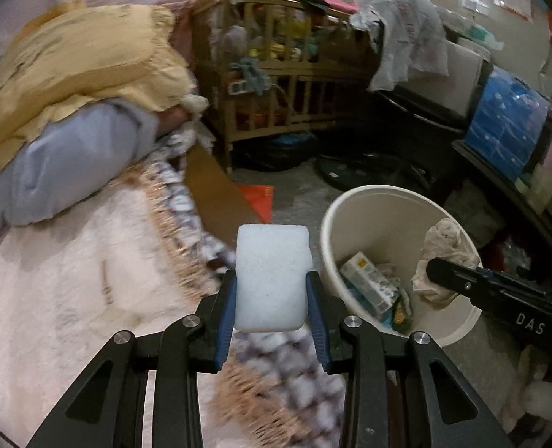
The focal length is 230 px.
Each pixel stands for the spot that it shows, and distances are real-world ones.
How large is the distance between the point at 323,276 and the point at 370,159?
1.139m

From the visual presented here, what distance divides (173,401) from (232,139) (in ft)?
3.244

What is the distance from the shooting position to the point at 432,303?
0.477 feet

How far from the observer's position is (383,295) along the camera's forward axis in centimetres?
37.3

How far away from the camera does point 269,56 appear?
0.741 meters

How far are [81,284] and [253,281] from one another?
0.242 m

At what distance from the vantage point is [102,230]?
0.248 metres

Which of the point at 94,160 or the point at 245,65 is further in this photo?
the point at 245,65

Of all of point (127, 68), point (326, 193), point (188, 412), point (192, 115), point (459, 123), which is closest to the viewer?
point (188, 412)

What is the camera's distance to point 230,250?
23.2cm

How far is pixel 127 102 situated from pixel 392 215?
0.467m

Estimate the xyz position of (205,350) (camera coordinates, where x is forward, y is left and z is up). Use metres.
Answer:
(0.068, 0.023, -0.042)

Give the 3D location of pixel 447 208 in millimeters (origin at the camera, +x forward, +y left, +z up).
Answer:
(803, -732, 64)

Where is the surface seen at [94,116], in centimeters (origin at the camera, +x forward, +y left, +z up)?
(23.2, 25.7, 15.2)

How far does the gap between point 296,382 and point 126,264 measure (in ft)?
0.691

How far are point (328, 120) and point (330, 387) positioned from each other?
1180mm

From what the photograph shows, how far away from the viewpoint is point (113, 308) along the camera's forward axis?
0.615 ft

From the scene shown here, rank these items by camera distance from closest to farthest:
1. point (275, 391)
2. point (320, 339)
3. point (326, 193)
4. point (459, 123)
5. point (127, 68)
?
point (320, 339)
point (275, 391)
point (127, 68)
point (459, 123)
point (326, 193)

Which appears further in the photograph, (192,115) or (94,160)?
(192,115)

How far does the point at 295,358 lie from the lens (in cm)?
16.0

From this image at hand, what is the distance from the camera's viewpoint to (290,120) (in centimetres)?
99.9

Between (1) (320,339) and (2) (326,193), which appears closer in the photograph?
(1) (320,339)

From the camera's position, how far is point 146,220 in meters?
0.252
